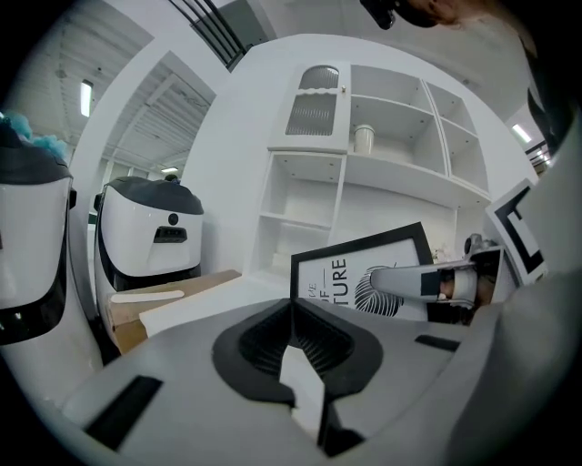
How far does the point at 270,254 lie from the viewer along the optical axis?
65.2 cm

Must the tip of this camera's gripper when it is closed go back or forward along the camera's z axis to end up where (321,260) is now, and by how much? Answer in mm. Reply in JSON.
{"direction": "forward", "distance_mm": 99}

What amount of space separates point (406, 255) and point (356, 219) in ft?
1.797

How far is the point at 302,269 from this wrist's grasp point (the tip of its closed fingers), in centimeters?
12.3

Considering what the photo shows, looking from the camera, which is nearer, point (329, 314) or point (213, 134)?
point (329, 314)

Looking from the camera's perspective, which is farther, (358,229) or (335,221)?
(358,229)

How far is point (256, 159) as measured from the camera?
2.669ft

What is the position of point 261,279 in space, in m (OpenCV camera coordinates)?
(-0.105, 0.171, 0.477)

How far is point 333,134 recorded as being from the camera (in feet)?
1.337

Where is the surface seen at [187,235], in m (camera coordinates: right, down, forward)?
(-0.510, 0.013, 0.591)

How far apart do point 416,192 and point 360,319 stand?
0.719m

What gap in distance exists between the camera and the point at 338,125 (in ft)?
1.323

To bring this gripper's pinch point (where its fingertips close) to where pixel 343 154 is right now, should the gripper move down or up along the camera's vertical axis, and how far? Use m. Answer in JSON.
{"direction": "up", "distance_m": 0.320}

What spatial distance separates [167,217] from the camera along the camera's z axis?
47.4 centimetres

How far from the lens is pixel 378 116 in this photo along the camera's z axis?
458 mm

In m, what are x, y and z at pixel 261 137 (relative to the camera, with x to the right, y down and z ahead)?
(-0.196, -0.644, 0.814)

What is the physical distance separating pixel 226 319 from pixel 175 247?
67.5cm

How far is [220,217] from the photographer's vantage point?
87.7cm

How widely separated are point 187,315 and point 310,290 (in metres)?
0.256

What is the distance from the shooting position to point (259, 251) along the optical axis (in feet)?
1.761

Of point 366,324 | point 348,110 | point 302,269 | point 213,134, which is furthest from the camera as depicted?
point 213,134

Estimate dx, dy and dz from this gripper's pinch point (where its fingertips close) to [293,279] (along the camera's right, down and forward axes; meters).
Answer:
(-0.003, 0.032, 0.130)

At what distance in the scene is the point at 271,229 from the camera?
2.005ft

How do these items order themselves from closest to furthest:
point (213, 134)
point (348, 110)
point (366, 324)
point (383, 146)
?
point (366, 324), point (348, 110), point (383, 146), point (213, 134)

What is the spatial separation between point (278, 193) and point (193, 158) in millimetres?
1098

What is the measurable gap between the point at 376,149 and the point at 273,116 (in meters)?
0.723

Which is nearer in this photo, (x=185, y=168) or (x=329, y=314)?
(x=329, y=314)
